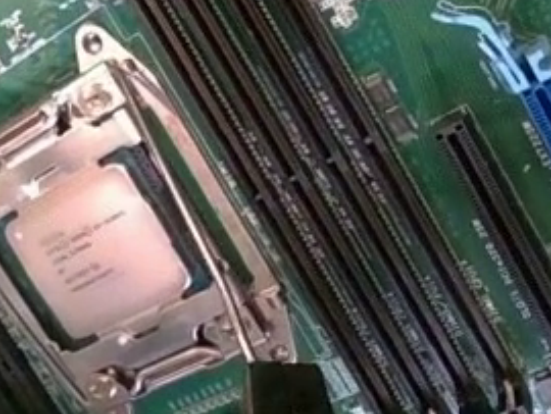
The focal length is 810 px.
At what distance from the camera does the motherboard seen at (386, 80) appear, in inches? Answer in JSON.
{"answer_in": 7.4}
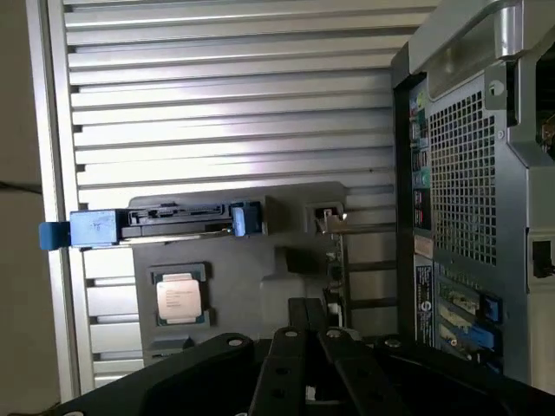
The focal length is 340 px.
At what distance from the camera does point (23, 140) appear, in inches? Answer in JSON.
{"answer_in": 45.7}
